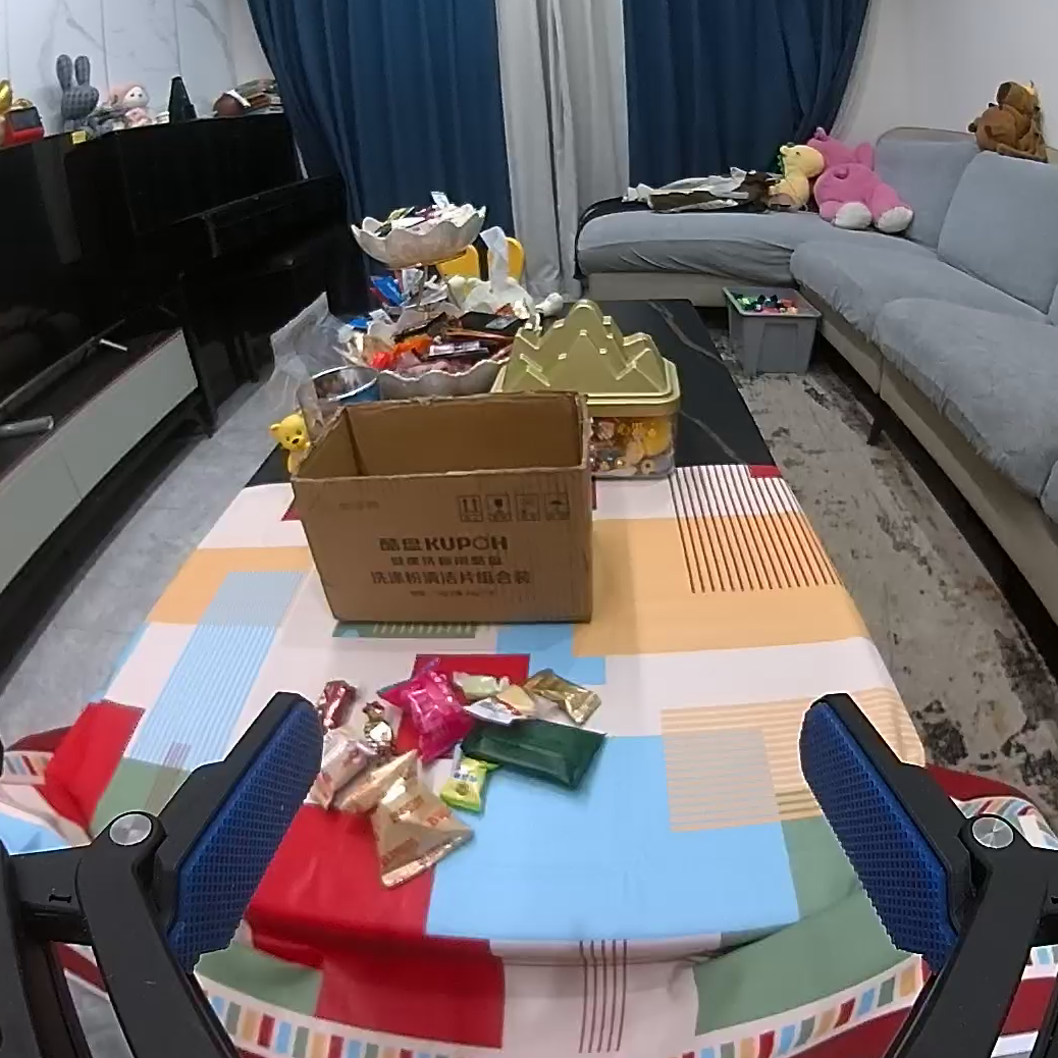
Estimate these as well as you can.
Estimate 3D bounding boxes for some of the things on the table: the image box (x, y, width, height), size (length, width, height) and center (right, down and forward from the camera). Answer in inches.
brown snack packet: [371, 754, 102, 135], [2.5, 1.9, 1.6], [-3.2, 7.6, 14.4] in
dark green snack packet: [462, 719, 142, 71], [3.4, 1.8, 0.6], [0.1, 6.1, 16.8] in

